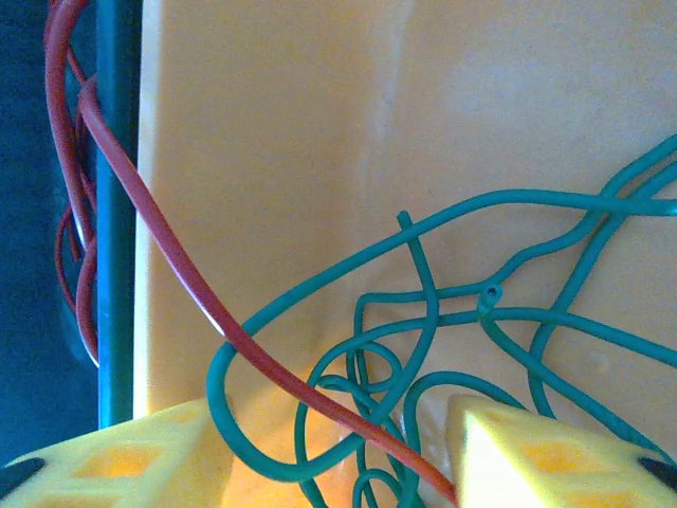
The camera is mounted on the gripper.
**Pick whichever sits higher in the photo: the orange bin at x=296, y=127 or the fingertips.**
The orange bin at x=296, y=127.

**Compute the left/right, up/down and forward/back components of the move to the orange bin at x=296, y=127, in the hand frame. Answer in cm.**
Left 1.1 cm / up 5.7 cm / forward 3.5 cm.

